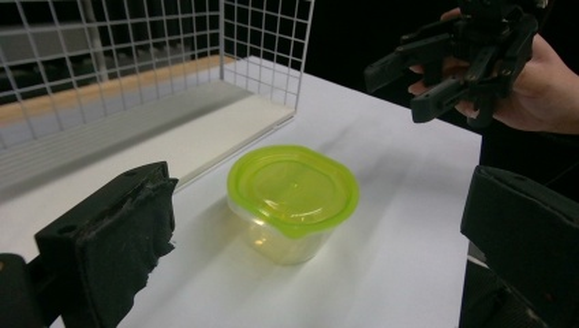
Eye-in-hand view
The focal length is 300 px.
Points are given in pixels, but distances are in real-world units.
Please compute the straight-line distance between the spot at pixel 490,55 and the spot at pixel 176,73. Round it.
18 inches
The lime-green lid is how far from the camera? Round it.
9 inches
